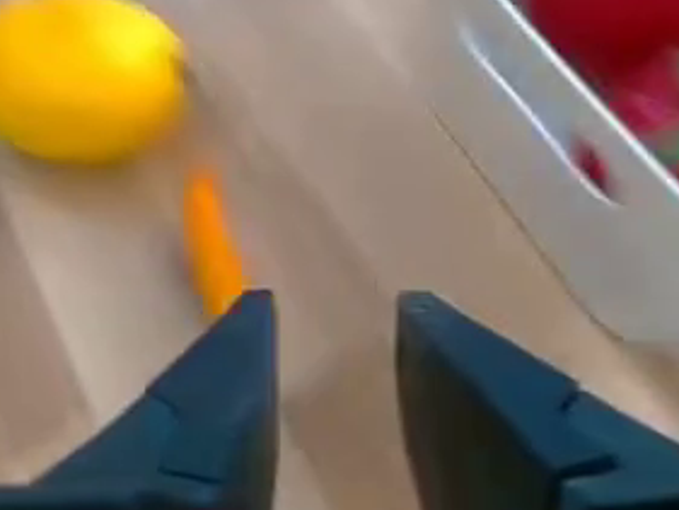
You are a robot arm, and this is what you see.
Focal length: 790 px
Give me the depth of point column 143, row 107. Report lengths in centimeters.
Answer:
22.7 centimeters.
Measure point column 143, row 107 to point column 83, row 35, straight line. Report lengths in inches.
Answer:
1.1 inches.
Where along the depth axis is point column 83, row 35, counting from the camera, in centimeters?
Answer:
21.7 centimeters.
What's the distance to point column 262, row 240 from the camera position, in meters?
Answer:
0.239 meters.
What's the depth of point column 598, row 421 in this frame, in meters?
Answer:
0.072 meters.
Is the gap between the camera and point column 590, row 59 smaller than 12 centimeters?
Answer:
No.
